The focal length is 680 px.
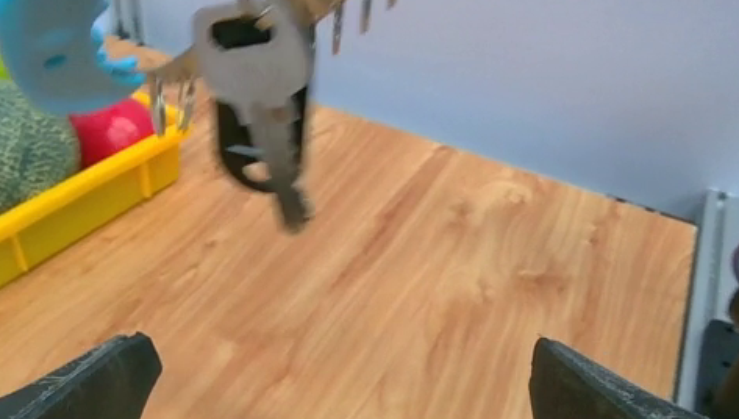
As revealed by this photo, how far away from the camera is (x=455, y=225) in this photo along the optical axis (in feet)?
2.002

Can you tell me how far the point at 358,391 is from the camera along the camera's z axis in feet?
1.470

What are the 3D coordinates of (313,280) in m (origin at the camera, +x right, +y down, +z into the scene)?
(-0.045, 0.057, 0.532)

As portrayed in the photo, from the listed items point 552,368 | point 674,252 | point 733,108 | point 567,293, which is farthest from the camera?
point 733,108

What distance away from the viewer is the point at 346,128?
726 mm

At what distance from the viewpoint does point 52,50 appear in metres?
0.166

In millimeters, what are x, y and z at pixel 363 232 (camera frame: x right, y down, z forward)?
(-6, 21, 587)

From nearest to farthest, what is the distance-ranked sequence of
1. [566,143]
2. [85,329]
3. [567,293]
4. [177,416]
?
1. [177,416]
2. [85,329]
3. [567,293]
4. [566,143]

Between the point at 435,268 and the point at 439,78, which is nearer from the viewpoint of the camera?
the point at 435,268

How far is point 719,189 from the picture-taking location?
0.707m

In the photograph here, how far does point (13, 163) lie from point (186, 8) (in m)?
0.451

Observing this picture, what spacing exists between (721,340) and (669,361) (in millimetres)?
48

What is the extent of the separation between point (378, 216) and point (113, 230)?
22.8 centimetres

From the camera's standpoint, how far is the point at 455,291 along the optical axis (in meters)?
0.540

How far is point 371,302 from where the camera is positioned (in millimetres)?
520

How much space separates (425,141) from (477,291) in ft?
0.747

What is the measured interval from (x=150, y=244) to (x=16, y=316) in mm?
117

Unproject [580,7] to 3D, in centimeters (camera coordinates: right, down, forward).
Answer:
(20.1, -19.2, 67.4)

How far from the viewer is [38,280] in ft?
1.629

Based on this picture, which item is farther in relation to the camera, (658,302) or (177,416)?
(658,302)

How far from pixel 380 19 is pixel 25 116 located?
0.408 meters

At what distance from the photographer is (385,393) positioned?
1.479ft
